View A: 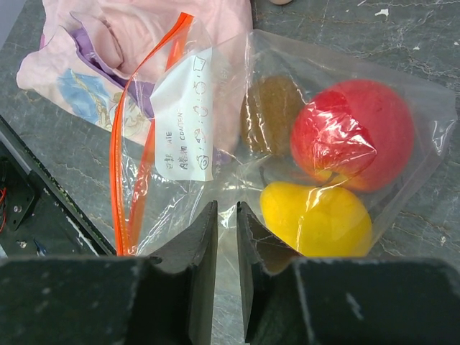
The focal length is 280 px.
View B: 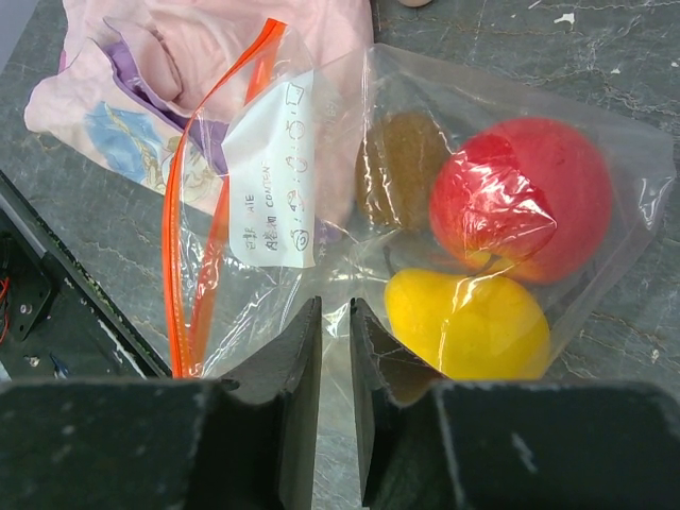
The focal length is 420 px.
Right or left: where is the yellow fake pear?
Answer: Right.
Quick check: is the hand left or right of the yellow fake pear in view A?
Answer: Left.
